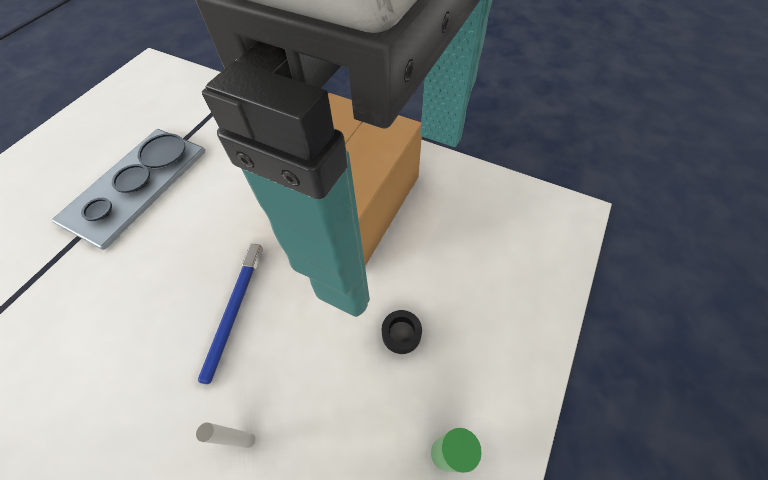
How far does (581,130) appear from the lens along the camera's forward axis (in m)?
0.53

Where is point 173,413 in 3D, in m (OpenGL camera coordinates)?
(-0.195, -0.161, -0.346)

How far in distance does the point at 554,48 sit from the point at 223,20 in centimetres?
69.5

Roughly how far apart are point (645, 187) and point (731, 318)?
0.17 meters

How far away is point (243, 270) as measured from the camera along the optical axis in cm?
41.2

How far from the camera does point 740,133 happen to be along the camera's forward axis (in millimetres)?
517

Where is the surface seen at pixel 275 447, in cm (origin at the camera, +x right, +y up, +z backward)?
(-9.6, -18.3, -32.9)

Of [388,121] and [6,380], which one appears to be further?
[6,380]

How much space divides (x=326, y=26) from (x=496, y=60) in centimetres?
63.5

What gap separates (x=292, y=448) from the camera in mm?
329

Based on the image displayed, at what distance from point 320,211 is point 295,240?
2.8 cm

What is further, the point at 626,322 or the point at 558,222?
the point at 558,222

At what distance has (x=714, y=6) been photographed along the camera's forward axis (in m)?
0.69

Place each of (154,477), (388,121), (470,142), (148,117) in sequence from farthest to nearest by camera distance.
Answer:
(148,117) → (470,142) → (154,477) → (388,121)

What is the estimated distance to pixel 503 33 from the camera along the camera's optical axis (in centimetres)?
65.7

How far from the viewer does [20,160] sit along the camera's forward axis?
1.709 feet

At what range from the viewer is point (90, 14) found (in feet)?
2.38

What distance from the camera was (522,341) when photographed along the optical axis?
37.2cm

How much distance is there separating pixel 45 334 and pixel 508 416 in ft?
1.55

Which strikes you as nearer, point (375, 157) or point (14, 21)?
point (375, 157)

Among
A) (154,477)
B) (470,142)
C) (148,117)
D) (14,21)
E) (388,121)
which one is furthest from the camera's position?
(14,21)

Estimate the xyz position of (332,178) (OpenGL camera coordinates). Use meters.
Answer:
(-0.012, 0.014, -0.087)

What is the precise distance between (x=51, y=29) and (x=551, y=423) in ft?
3.36
